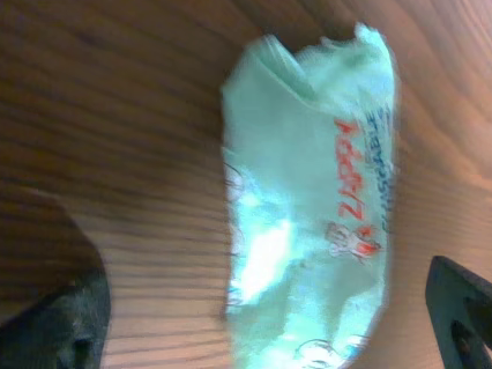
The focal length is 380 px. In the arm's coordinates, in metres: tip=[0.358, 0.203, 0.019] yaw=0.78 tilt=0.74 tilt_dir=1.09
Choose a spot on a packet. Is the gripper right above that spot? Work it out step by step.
Packet: pixel (310, 102)
Going straight down, the gripper lands at: (198, 258)
Gap right in the picture ≈ 0.023 m
Gap up in the picture ≈ 0.048 m
Picture right, in the arm's axes = (cos(yaw), sin(yaw)) = (cos(0.78), sin(0.78)) = (0.711, 0.703)
Picture up, in the arm's axes = (-sin(yaw), cos(yaw)) = (-0.703, 0.711)
Move = gap right * picture right + gap up * picture up = 0.023 * (0.711, 0.703) + 0.048 * (-0.703, 0.711) = (-0.017, 0.050) m
Target = tip + move = (0.358, 0.203) + (-0.017, 0.050) = (0.341, 0.253) m
Distance to move = sqrt((-0.017)^2 + 0.050^2) = 0.053 m
Lined up (within 0.02 m)? 0.053 >= 0.02, so no
